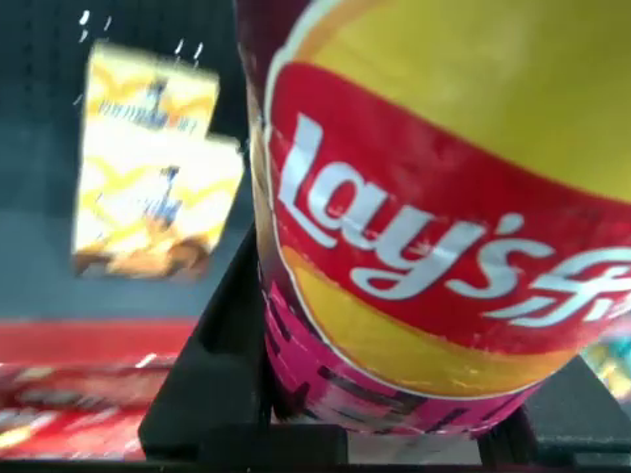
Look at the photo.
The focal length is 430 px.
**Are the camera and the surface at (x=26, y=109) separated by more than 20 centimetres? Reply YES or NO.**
YES

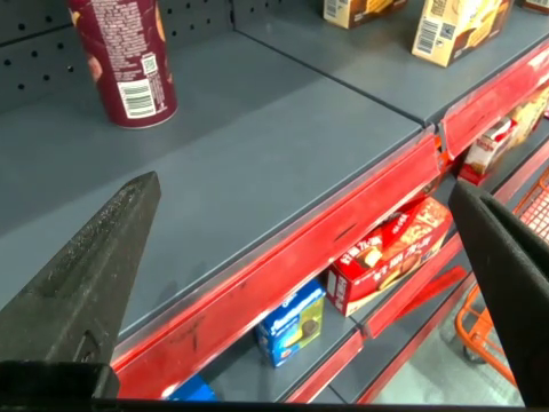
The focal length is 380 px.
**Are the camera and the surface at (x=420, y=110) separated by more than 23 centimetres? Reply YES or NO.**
YES

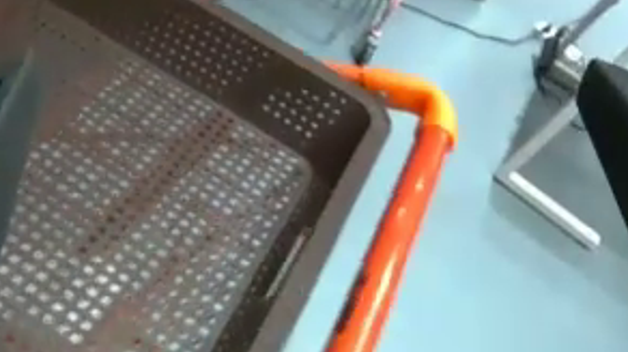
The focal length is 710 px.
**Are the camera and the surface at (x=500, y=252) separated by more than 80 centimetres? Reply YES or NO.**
YES

